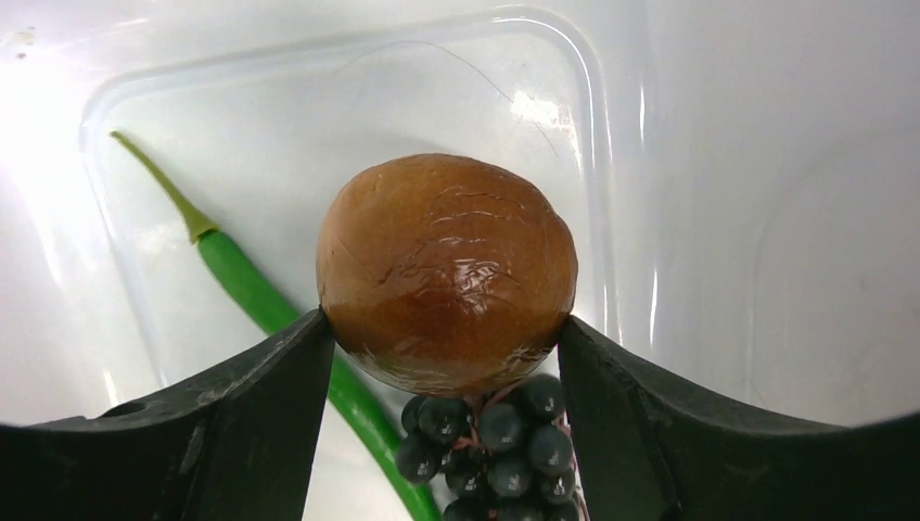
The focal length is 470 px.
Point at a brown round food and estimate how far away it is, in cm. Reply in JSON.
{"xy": [448, 263], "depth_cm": 11.1}
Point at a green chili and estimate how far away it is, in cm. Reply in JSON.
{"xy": [251, 290], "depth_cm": 18.2}
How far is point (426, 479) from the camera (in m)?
0.18
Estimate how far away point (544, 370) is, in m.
0.20
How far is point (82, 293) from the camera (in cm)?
19.8
